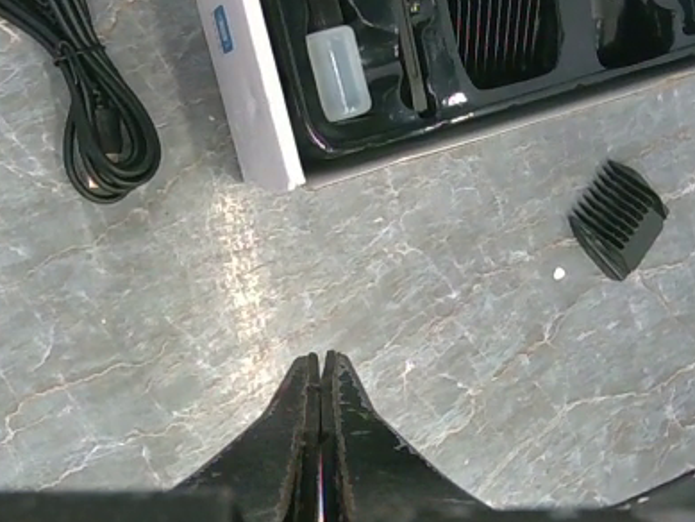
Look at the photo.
The camera is separated from the point at x=268, y=454 by 3.7 inches.
The distance from the point at x=581, y=249 to the point at x=268, y=454 is 12.4 inches.
Of the point at x=376, y=242 and the point at x=526, y=467, nearest the camera position is the point at x=376, y=242.
Depth-wise, of the point at x=159, y=476 and the point at x=581, y=249, the nearer is the point at x=159, y=476.
